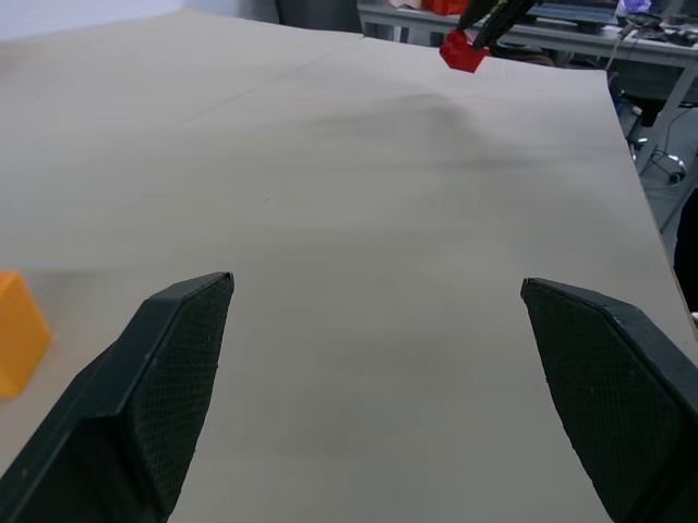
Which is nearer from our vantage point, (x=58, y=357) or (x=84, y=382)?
(x=84, y=382)

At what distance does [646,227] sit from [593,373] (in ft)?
0.984

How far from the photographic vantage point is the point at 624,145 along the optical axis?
42.9 cm

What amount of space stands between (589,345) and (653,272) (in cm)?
24.5

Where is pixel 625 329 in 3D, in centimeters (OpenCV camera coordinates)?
(4.6, 1.1, 7.0)

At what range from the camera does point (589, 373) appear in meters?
0.076

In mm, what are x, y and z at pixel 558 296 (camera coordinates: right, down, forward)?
(43, 7, 87)

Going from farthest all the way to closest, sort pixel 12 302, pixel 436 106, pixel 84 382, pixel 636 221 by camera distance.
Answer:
pixel 436 106
pixel 636 221
pixel 12 302
pixel 84 382

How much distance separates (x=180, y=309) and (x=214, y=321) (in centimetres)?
1.8

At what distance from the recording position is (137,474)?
0.061m

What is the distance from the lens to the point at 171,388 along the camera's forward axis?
0.068m

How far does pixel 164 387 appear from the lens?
6.6 cm

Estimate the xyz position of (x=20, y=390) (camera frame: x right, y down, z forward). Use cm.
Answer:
(-13.1, 5.1, 16.9)

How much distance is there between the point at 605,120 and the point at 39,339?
0.562 m

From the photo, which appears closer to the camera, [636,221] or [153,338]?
[153,338]

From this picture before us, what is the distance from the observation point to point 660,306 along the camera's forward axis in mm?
240

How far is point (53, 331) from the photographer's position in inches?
7.61

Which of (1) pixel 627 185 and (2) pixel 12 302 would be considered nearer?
(2) pixel 12 302

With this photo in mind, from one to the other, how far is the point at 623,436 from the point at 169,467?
0.072 metres

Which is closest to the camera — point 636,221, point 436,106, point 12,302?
point 12,302

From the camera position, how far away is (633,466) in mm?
64

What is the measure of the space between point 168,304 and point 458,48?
1.362 feet

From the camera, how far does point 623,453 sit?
0.066 m
